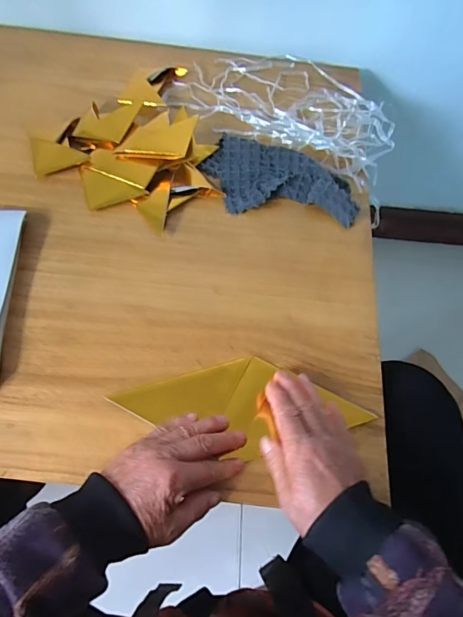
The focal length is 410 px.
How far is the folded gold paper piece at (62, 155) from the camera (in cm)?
55.5
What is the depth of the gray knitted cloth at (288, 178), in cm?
54.4
